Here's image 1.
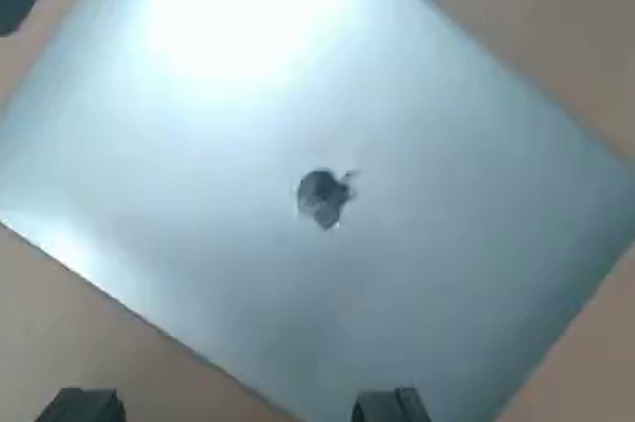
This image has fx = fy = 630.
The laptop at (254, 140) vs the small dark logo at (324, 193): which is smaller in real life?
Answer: the small dark logo
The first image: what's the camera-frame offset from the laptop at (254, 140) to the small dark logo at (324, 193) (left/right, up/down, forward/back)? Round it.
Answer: 4 centimeters to the right, 3 centimeters down, 1 centimeter forward
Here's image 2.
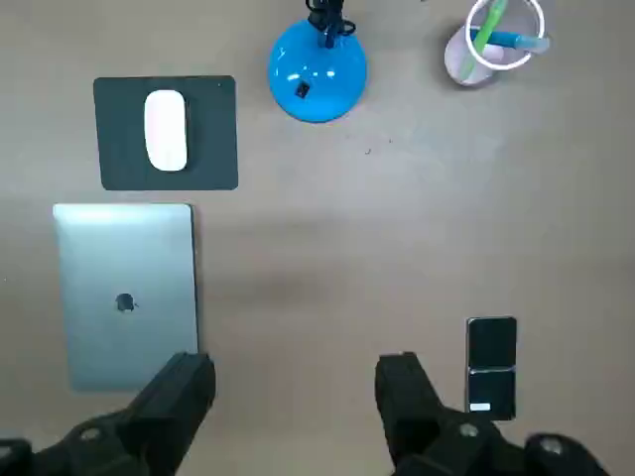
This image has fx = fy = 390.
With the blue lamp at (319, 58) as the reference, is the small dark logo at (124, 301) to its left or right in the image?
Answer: left
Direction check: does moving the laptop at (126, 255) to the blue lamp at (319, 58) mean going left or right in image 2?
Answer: right
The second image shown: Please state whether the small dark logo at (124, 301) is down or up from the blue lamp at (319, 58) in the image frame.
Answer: down
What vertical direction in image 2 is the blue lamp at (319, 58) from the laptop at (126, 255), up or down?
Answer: up
